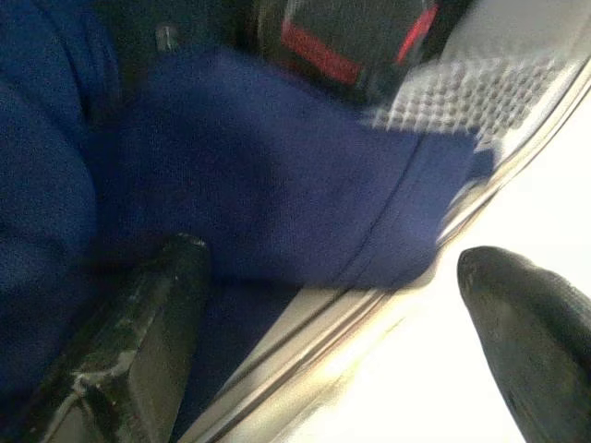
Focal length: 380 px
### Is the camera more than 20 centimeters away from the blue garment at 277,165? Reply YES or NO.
NO

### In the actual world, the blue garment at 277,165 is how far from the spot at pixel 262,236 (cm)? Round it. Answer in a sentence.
The actual distance between the blue garment at 277,165 and the spot at pixel 262,236 is close to 2 centimeters.

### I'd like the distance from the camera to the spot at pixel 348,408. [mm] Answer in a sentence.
The estimated depth of the spot at pixel 348,408 from the camera is 116 millimeters.

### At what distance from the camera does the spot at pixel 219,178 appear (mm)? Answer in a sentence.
Along the camera's viewing axis, the spot at pixel 219,178 is 101 millimeters out.

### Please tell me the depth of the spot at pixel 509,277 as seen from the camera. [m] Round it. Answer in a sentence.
The estimated depth of the spot at pixel 509,277 from the camera is 0.08 meters.

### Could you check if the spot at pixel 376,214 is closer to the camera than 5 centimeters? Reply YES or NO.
NO

